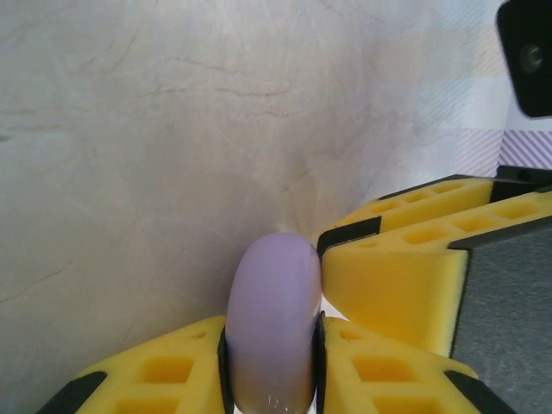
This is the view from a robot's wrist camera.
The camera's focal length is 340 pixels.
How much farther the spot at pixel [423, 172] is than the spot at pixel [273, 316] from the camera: 6 in.
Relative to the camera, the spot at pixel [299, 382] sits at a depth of 3 in.
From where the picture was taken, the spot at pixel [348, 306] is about 4 in away.
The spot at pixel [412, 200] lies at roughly 5 in from the camera.
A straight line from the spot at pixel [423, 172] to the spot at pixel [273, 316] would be 8 in long.
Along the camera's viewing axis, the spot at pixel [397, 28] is 6 in out.
